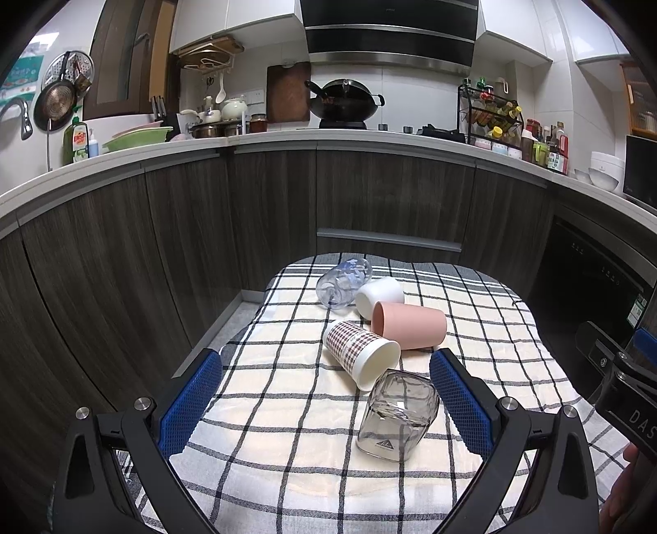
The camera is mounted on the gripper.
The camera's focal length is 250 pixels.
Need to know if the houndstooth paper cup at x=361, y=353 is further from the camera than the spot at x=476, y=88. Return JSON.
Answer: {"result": false}
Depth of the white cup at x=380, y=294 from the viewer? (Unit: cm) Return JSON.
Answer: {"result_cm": 40.2}
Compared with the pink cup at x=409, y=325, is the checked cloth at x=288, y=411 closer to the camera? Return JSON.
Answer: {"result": true}
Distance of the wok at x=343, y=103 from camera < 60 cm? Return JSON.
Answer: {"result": false}
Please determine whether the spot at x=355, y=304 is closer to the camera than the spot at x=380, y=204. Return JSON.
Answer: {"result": true}
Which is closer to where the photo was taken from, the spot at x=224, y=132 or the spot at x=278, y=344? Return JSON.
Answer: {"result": "spot at x=278, y=344"}
